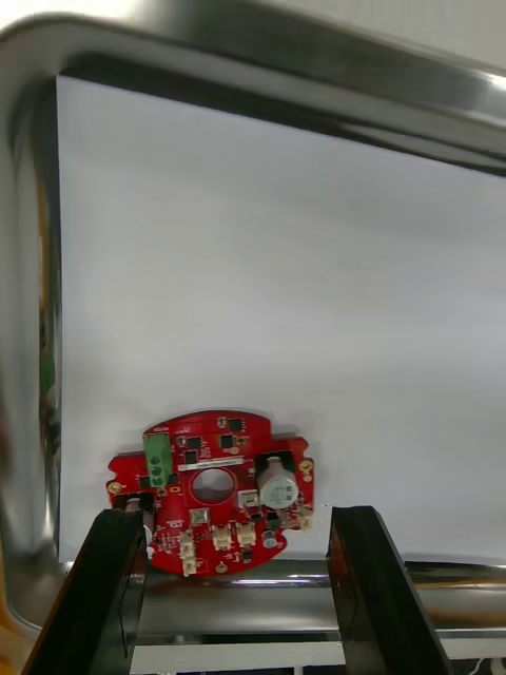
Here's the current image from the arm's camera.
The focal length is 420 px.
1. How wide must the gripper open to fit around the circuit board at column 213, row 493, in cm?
7.4
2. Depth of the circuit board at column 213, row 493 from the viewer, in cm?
18.7
